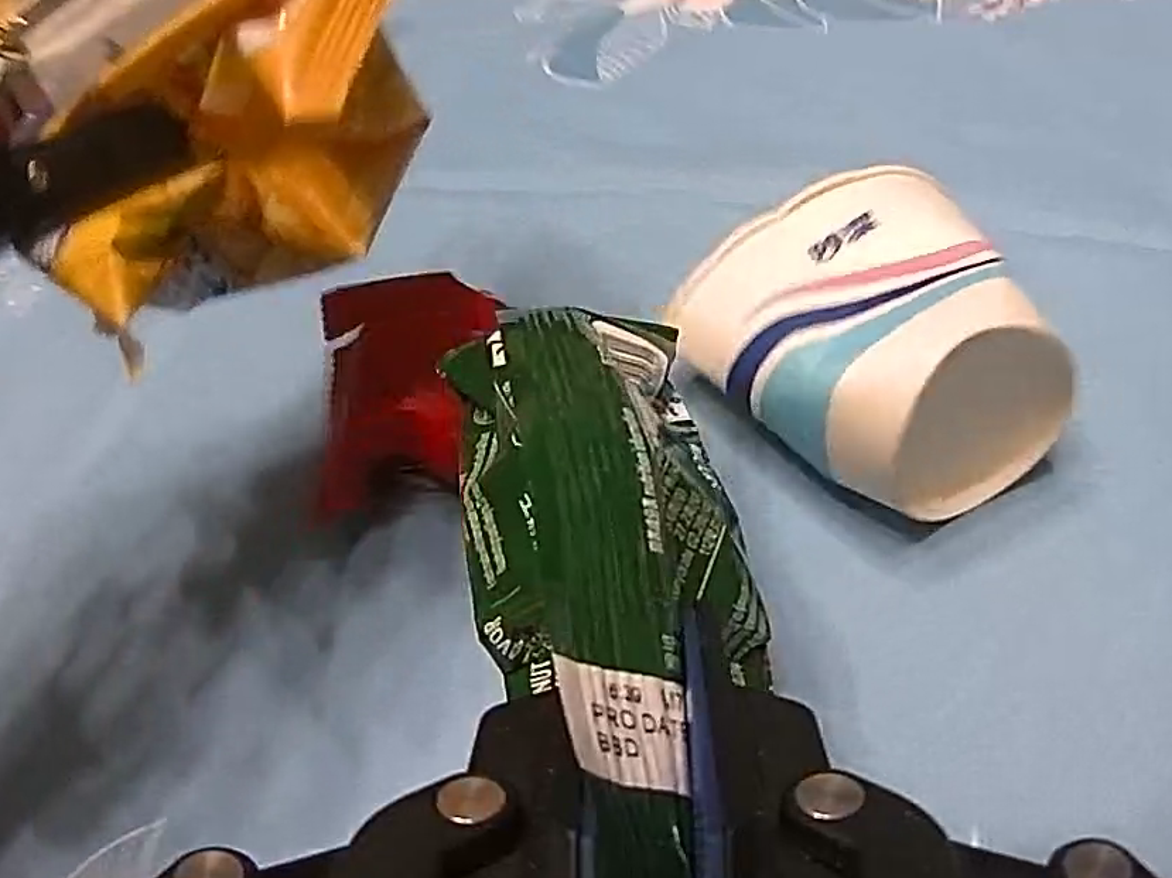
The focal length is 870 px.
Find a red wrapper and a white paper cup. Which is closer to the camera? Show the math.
Red wrapper: pixel (381, 396), depth ≈ 22.8 cm
White paper cup: pixel (878, 381), depth ≈ 17.4 cm
Compare the depths: 17.4 < 22.8
Answer: white paper cup
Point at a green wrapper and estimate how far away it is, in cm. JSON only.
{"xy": [595, 511], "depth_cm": 11.5}
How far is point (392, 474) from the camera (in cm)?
24.6
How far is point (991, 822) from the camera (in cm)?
14.6
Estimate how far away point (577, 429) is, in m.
0.12
